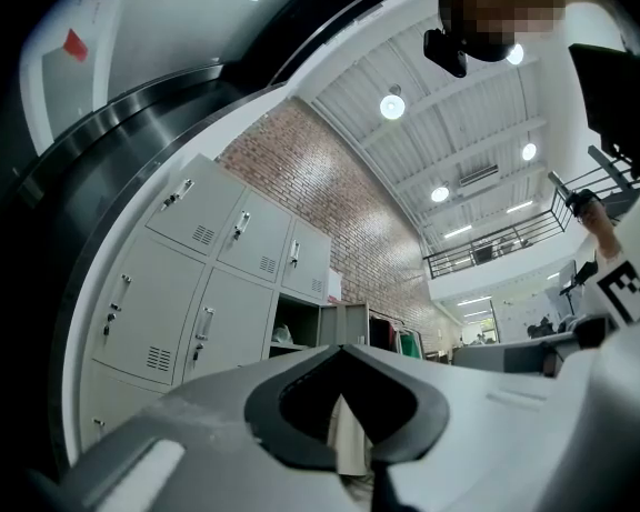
nearer the camera, pixel (253, 287) or pixel (405, 303)	pixel (253, 287)
pixel (297, 202) z distance from camera	5 ft
further back: pixel (373, 257) or pixel (406, 234)	pixel (406, 234)
depth to pixel (468, 192)	12 ft
camera range to pixel (477, 210)	13 ft
distance pixel (468, 192) to pixel (406, 234)	9 ft
